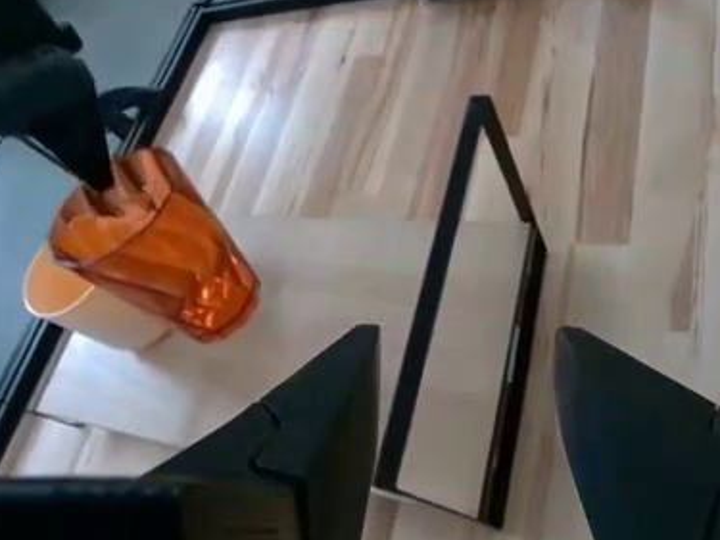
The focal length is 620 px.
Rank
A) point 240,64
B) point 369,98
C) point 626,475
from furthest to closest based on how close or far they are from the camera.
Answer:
1. point 240,64
2. point 369,98
3. point 626,475

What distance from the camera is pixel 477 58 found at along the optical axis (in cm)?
58.5

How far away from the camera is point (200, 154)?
0.702 meters

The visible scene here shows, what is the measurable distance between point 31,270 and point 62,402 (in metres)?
0.127

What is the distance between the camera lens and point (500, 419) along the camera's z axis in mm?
388

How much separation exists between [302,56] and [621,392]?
2.250 feet

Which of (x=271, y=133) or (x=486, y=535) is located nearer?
(x=486, y=535)

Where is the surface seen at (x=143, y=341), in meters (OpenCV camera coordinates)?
(-0.173, 0.057, 0.524)

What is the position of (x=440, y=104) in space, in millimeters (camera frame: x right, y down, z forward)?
(77, -156, 580)

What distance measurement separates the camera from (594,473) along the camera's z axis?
0.282 feet

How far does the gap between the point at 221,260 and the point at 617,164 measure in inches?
12.07

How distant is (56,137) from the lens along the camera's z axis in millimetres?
330

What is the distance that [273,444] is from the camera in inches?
2.64

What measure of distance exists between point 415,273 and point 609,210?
6.12 inches

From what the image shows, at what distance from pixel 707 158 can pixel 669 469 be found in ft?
1.471

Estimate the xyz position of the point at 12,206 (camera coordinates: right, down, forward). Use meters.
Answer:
(-1.198, -0.223, 2.268)

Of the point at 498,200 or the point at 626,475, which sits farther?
the point at 498,200

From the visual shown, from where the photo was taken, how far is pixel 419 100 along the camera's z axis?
594 millimetres

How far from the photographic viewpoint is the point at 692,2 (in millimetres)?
505

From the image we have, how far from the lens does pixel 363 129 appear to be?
0.609m

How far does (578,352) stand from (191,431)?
1.445 feet

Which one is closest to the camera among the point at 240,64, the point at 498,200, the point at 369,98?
the point at 498,200

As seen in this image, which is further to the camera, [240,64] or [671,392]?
[240,64]
